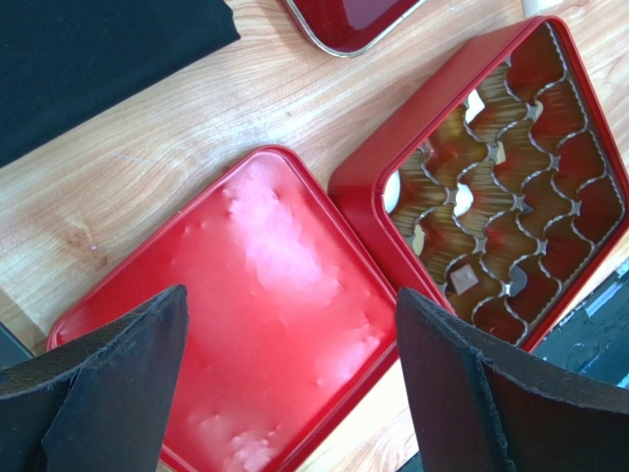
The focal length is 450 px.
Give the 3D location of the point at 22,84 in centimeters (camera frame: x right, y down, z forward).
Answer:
(-14.1, -7.3, 21.0)

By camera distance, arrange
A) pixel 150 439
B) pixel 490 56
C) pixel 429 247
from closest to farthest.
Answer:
pixel 150 439, pixel 490 56, pixel 429 247

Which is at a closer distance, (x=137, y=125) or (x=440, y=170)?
(x=137, y=125)

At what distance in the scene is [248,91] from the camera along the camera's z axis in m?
0.27

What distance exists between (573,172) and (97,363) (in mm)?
371

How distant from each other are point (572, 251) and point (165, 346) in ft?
1.12

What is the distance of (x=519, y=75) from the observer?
1.080ft

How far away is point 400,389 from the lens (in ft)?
1.17

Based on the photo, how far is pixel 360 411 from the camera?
343 millimetres

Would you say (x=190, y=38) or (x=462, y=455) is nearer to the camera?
(x=462, y=455)

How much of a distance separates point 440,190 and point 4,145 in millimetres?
249

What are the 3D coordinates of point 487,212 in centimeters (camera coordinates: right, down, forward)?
(12.3, -1.7, 32.9)

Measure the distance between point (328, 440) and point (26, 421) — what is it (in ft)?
1.01

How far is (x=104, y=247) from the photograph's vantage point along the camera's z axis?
0.25 m

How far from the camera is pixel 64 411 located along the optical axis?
0.218 ft

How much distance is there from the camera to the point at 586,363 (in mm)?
454

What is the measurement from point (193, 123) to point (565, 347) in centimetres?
39.8

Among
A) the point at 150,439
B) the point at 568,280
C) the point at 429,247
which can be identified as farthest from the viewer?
the point at 568,280

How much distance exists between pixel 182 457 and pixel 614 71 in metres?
0.48

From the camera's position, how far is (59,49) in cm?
21.5

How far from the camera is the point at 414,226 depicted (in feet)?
0.97

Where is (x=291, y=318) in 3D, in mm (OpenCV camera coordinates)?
(-16, 56, 304)
